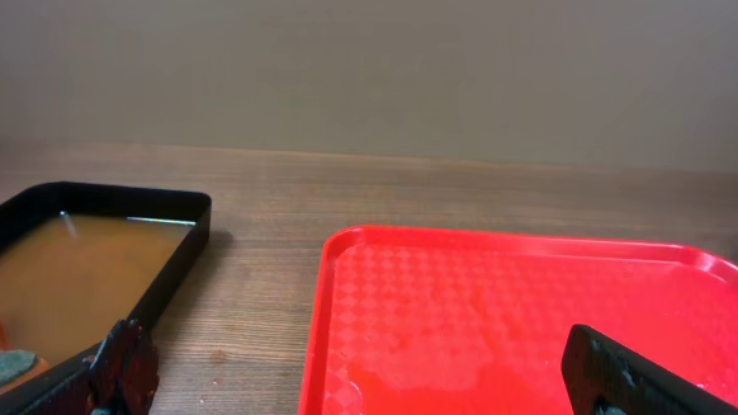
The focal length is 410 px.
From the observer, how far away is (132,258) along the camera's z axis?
1.204 feet

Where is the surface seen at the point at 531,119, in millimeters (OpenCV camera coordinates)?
(236, -127, 599)

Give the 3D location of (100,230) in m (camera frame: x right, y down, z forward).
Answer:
(-0.266, 0.023, 0.399)

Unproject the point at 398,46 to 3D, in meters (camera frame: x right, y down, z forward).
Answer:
(0.039, -0.211, 0.537)

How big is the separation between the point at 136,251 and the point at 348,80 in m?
0.338

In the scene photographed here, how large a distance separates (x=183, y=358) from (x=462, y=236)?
0.890ft

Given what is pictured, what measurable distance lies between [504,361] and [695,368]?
14.8 centimetres

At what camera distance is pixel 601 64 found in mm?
560

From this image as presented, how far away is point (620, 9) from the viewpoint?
20.60 inches

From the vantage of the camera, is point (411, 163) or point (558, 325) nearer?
point (558, 325)

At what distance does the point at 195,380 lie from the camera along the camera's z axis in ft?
0.893

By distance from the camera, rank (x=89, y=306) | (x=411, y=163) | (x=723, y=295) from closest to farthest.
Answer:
(x=89, y=306) < (x=723, y=295) < (x=411, y=163)

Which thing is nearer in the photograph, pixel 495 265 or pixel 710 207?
pixel 495 265

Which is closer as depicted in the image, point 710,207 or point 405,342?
point 405,342

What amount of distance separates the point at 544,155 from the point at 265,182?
41.7cm

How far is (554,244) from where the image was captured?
16.70 inches

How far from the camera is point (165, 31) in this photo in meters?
0.519

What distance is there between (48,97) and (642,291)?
0.761 meters

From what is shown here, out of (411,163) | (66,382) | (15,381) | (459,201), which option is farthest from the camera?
(411,163)

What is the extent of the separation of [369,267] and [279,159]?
10.35 inches

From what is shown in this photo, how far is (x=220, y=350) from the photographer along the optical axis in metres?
0.294

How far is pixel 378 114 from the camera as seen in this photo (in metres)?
0.586

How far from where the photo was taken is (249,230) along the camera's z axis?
0.426 metres
